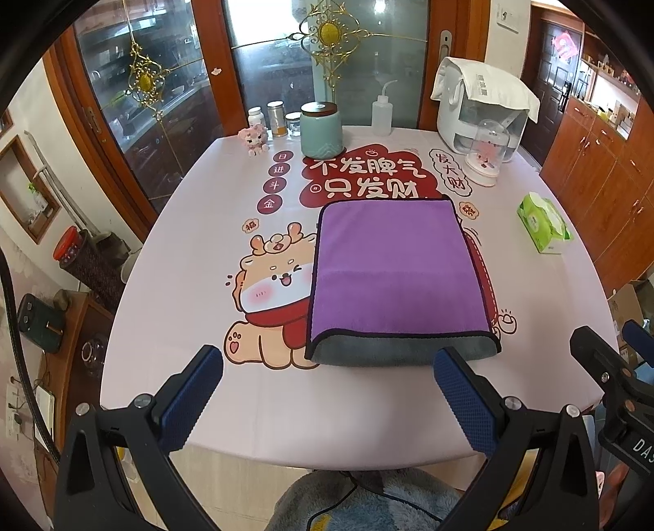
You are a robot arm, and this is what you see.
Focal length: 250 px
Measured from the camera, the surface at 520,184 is 55 cm away.
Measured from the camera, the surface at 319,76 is 61 cm away.
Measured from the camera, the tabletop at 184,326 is 37 cm away.
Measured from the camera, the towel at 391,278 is 40 cm away.
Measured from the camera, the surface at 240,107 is 67 cm away.
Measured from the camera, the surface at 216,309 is 39 cm away.
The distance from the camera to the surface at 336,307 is 38 cm.
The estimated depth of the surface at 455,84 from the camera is 45 cm.
